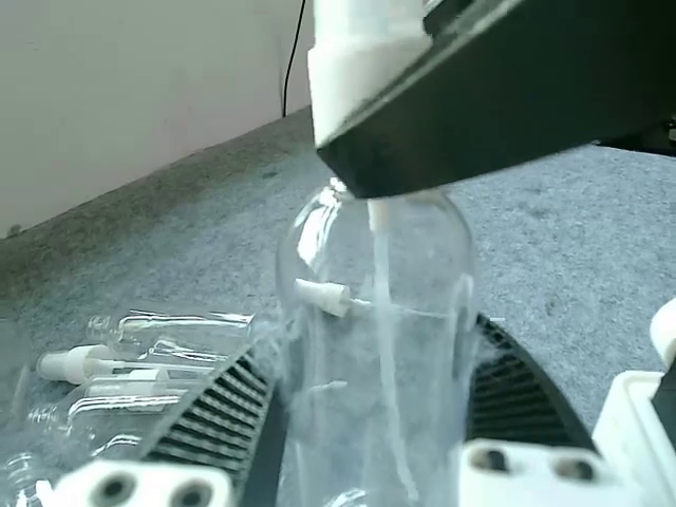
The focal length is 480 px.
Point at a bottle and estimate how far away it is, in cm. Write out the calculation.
Location: (351, 432)
Edges: (286, 346), (475, 339)
Span in the image = sqrt((475 - 286)**2 + (346 - 339)**2) = 189 px
Physical span ~ 4.2 cm
Distance = focal length * physical span / span in the image = 480 * 4.2 / 189 = 10.7 cm
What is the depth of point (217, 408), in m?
0.095
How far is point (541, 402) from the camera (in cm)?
8.8
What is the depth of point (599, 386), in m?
0.259
